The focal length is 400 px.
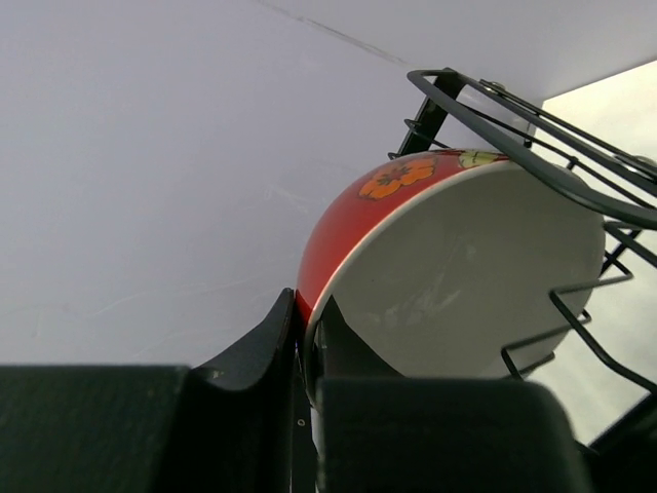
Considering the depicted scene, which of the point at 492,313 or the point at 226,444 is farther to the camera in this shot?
the point at 492,313

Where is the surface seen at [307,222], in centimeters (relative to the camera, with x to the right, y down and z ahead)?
(-1.8, -2.5, 37.7)

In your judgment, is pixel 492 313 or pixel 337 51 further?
pixel 337 51

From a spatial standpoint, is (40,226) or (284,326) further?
(40,226)

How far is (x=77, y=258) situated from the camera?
1.071ft

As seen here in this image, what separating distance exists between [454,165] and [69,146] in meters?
0.325

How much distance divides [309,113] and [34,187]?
0.778 ft

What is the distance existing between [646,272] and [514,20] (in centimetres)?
19.3

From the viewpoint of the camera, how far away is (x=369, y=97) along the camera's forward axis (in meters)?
0.388

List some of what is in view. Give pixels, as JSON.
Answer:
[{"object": "basket wires", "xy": [534, 144]}]

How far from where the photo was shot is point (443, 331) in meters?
0.185

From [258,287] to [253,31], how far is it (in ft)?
0.751

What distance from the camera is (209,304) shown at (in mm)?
355

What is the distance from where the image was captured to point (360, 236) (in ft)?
0.355

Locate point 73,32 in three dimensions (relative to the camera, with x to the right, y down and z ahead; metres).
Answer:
(-0.204, -0.174, 0.319)

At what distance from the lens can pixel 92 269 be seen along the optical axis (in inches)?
12.97

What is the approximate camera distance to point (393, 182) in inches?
4.93

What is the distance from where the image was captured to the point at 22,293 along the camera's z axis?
1.040 feet
